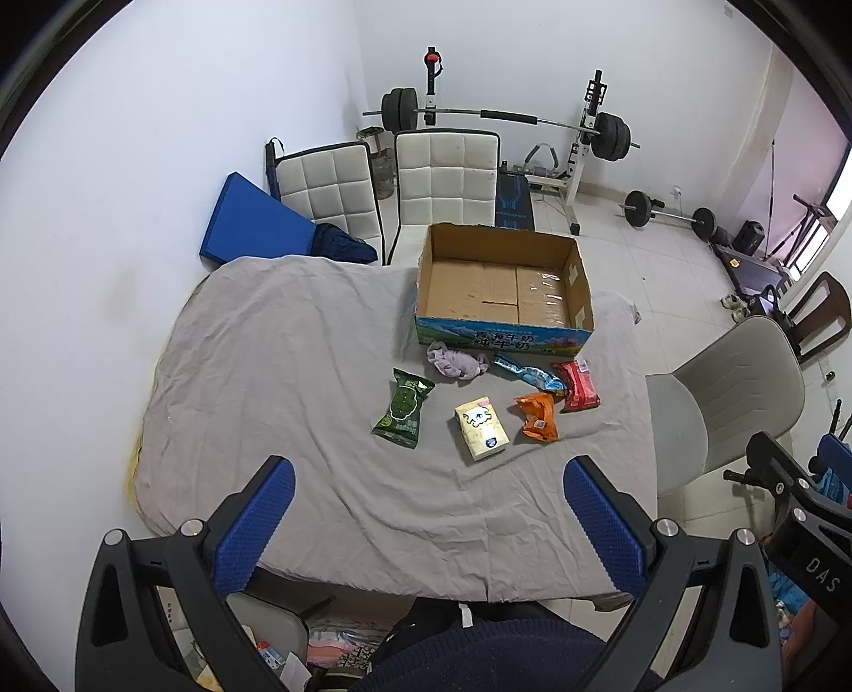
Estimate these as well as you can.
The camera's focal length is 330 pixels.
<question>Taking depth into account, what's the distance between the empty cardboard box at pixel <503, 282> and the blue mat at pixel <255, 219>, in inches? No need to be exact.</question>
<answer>30in</answer>
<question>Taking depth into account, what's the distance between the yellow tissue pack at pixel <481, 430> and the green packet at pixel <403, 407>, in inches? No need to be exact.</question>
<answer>5in</answer>
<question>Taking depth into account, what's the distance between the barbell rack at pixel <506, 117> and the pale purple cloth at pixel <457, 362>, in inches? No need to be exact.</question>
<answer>65in</answer>
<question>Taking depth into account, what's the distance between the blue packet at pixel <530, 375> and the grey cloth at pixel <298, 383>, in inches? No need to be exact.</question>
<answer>17in</answer>
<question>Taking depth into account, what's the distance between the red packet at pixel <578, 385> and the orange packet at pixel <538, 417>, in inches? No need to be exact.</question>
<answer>4in</answer>
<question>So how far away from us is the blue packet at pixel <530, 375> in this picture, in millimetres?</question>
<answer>587mm</answer>
